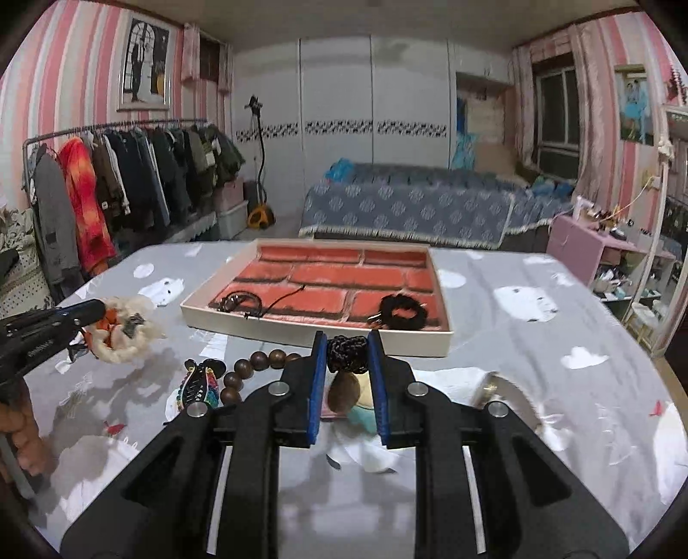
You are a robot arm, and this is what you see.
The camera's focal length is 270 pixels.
Input: How far does the brick-patterned tray @ (311, 301) sit from the cream scrunchie @ (129, 329)? Use cm. Round it.
Output: 24 cm
Input: Could you estimate how far pixel (557, 202) is from the camera? Use cm. Round it.
Output: 137 cm
Input: Which is farther from the spot the photo was taken from, the cream scrunchie @ (129, 329) or the brick-patterned tray @ (311, 301)?
Output: the brick-patterned tray
Input: What's the depth to the black scrunchie @ (402, 311)? Use cm. Round it.
Output: 33 cm
Input: Which has more distance from the camera: the grey worktop @ (516, 327) or pixel (443, 62)?
Output: pixel (443, 62)
Input: How far into the scene is pixel (434, 299), counting from the camera? Use cm. Round it.
Output: 36 cm
Input: What's the depth of pixel (443, 178) in this frame? Use cm. Round it.
Output: 273 cm
